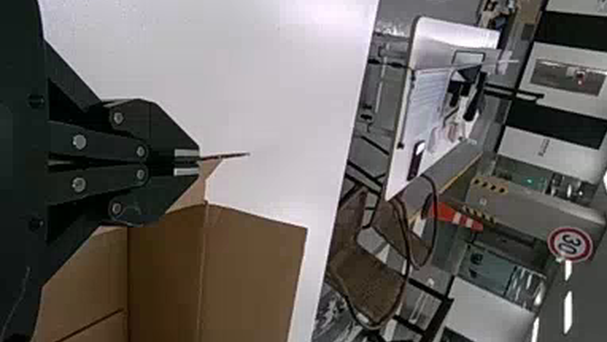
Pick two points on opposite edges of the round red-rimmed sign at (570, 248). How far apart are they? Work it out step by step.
Real span ≈ 40.8 cm
Edges: (570, 228), (570, 260)
Apparent span = 260 - 228 = 32 px
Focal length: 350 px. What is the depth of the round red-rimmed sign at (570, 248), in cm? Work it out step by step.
Distance from the camera = focal length × real span / apparent span = 350 × 40.8 / 32 = 446.2 cm
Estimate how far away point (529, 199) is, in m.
7.22
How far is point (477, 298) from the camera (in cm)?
895.6
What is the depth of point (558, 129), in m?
8.85
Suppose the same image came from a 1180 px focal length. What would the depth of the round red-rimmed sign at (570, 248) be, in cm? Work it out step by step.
Distance from the camera = focal length × real span / apparent span = 1180 × 40.8 / 32 = 1504.5 cm
